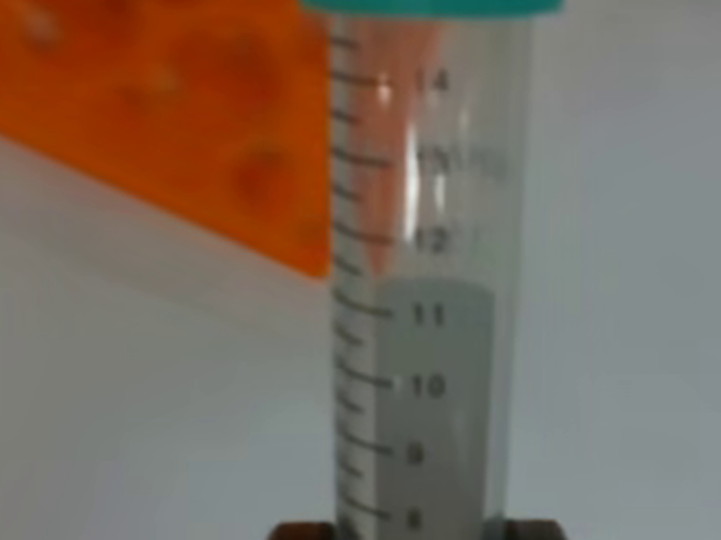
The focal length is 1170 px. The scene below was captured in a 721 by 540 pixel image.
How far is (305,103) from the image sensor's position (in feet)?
0.907

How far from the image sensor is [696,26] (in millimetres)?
315

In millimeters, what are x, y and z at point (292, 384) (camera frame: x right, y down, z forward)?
(-18, 30, 309)

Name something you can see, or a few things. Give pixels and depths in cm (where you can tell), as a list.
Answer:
- tube [419, 309]
- rack [43, 20]: 28.9 cm

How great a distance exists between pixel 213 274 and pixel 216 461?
50 mm

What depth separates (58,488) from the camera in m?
0.310

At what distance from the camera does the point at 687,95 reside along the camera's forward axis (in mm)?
312

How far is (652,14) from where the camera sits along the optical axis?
0.316m

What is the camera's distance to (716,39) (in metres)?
0.314

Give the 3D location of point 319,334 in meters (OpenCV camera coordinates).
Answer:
(-0.011, 0.017, 0.310)

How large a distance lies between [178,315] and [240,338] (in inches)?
0.71

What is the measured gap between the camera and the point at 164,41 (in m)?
0.282

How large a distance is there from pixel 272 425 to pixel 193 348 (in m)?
0.030

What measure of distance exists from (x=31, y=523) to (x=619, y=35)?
0.202 m

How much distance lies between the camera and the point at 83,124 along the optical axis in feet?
0.945
